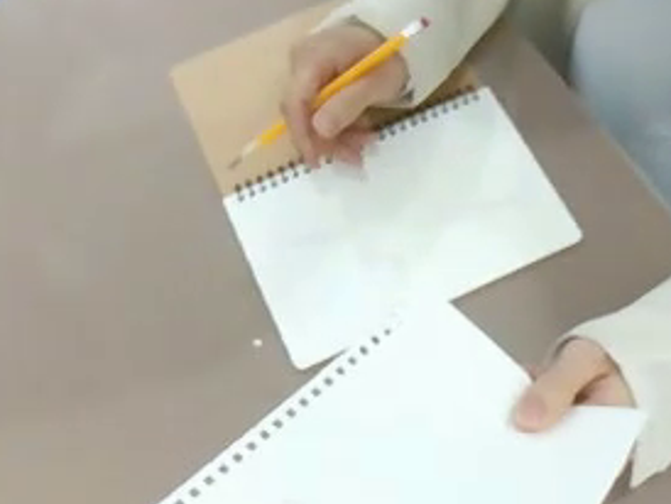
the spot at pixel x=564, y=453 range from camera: 38.0 centimeters
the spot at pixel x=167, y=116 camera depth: 67.2 centimeters
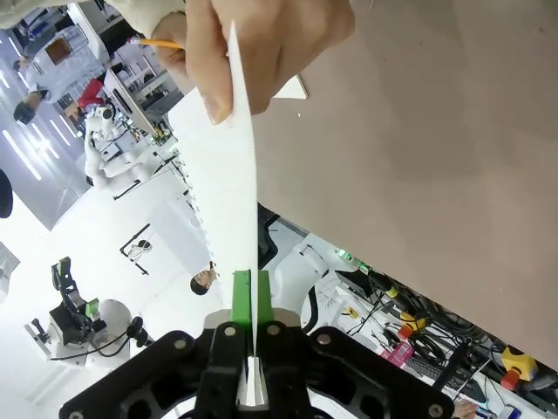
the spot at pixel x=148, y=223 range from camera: 253.5 centimeters
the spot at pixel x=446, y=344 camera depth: 77.6 centimeters
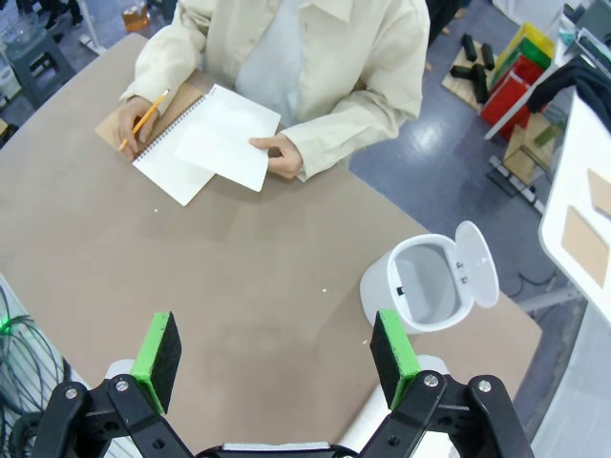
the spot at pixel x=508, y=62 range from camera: 177.3 centimeters
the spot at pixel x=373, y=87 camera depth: 59.0 centimeters
